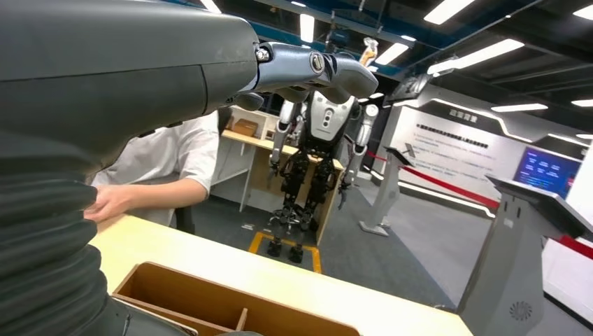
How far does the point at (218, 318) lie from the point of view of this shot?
approximately 0.229 meters
